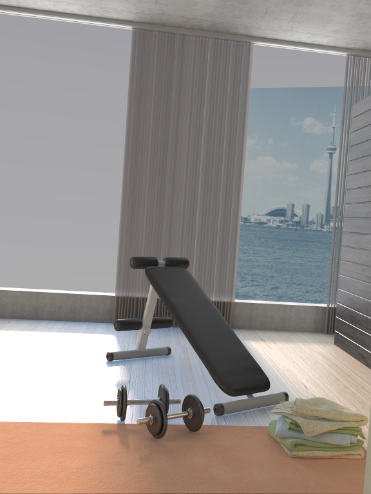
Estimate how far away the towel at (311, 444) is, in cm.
268.8
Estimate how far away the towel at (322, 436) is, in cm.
270.8
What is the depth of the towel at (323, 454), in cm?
268.5
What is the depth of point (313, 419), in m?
2.635
